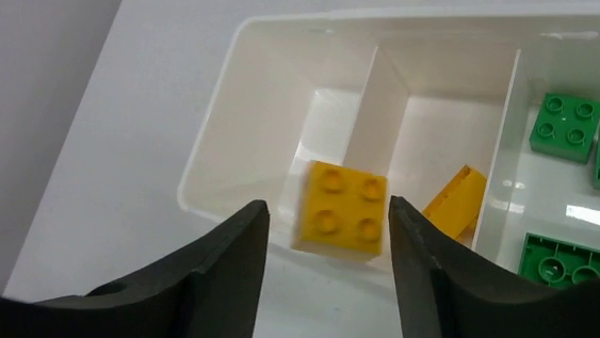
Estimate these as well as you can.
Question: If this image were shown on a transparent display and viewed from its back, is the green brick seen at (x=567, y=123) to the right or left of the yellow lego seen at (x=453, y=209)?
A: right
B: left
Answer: B

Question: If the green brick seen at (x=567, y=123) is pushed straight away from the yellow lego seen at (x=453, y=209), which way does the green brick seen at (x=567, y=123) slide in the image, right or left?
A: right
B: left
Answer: A

